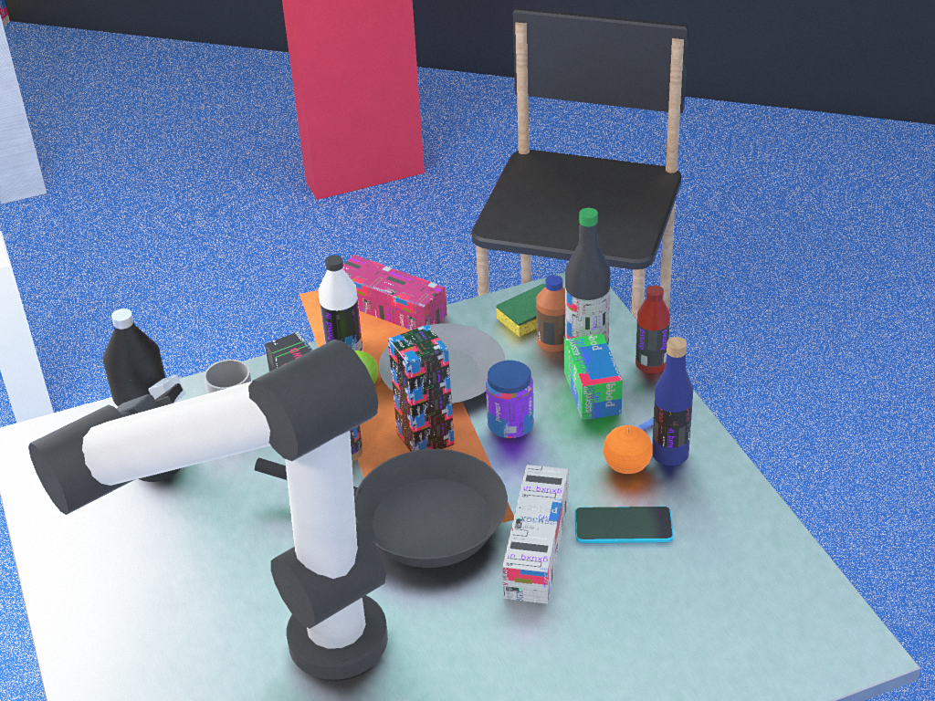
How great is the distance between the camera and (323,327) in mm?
2620

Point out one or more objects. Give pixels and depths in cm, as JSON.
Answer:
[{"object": "jar", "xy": [509, 399], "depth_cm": 242.1}]

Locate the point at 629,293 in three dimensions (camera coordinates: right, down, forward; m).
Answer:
(0.443, -0.156, 4.092)

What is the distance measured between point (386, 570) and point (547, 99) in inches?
115.25

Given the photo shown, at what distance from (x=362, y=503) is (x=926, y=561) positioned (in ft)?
5.024

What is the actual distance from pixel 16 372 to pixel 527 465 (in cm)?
174.6

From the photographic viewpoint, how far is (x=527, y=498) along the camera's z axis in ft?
7.461

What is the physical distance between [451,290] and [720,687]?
86.46 inches

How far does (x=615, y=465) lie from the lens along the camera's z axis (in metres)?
2.375

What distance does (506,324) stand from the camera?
2.711 metres

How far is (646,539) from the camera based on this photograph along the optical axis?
2283mm

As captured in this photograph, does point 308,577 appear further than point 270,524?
No

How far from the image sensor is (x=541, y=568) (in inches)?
85.17

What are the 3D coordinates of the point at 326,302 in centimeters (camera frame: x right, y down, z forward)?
(-24.2, -8.2, 256.7)

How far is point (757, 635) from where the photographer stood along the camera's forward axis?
7.017ft

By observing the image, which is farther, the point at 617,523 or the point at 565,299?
the point at 565,299

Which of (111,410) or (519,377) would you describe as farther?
(519,377)

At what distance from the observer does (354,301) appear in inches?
101.66
